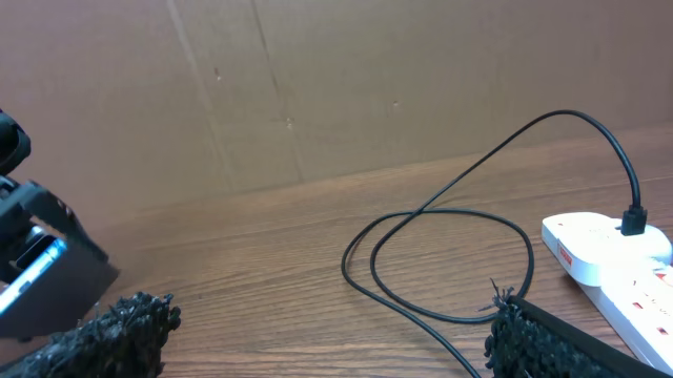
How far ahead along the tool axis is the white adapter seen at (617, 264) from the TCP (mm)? 137
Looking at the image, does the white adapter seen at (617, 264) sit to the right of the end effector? yes
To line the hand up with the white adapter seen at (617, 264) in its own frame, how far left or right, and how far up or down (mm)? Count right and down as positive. (213, 87)
